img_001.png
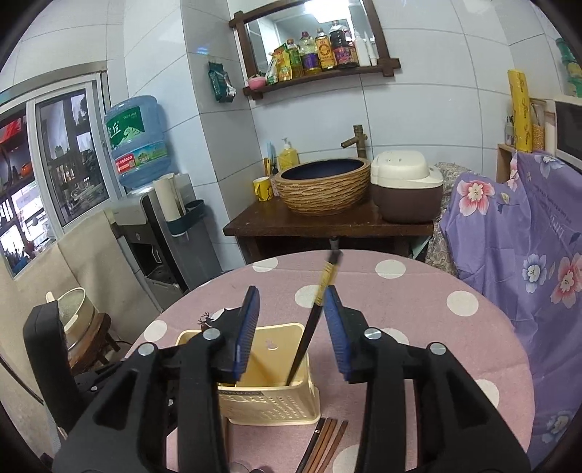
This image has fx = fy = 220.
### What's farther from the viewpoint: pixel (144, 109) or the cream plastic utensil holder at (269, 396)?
Pixel (144, 109).

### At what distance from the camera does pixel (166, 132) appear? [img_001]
831 mm.

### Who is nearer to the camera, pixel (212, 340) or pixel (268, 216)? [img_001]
Pixel (212, 340).

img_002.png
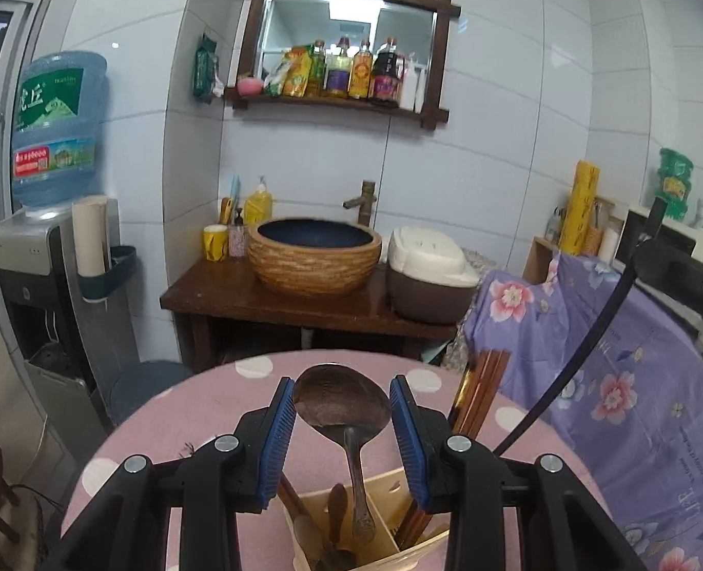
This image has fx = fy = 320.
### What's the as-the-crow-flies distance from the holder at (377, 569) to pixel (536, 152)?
1359 mm.

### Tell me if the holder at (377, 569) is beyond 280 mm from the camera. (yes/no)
No.

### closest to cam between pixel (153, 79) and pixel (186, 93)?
Pixel (153, 79).

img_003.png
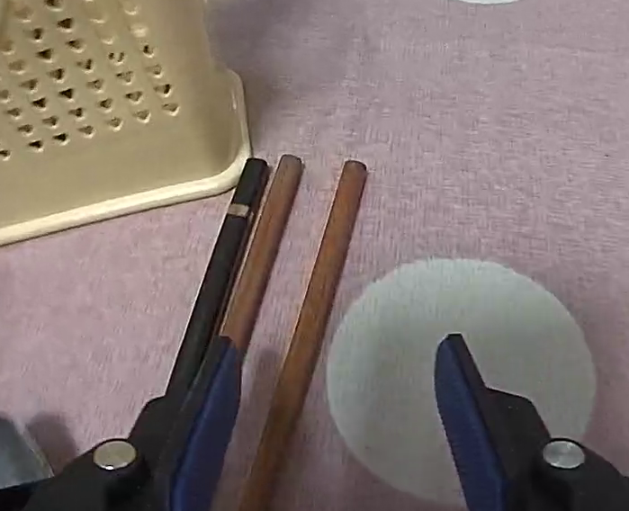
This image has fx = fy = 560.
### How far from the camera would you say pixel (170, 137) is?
158 mm.

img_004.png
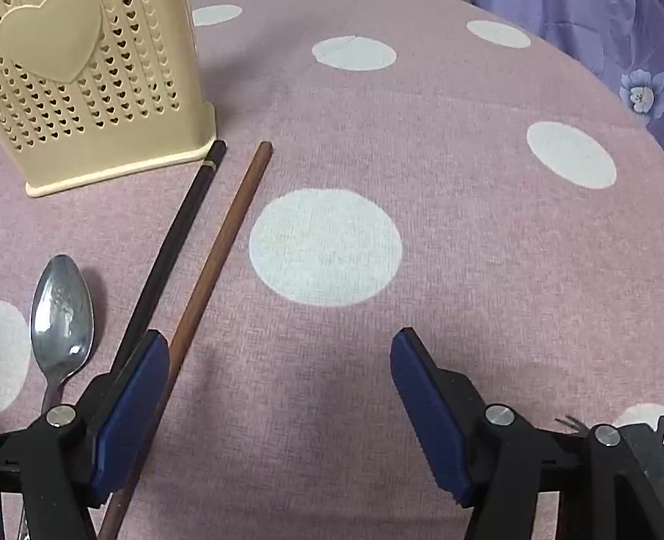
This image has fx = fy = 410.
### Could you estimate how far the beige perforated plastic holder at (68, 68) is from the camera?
148 mm.

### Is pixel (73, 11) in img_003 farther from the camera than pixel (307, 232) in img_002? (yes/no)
No.

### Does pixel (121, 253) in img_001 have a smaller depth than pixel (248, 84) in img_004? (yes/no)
No.

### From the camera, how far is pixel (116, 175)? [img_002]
635 mm.

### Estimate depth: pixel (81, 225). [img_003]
179 mm.

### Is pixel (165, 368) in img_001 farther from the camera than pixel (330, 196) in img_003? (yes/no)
No.

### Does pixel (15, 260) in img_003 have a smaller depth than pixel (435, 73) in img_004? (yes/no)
Yes.

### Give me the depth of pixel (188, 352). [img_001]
65 mm.

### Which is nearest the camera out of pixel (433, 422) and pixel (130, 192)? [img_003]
Pixel (433, 422).

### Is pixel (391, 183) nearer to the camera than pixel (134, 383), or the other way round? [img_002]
Pixel (134, 383).

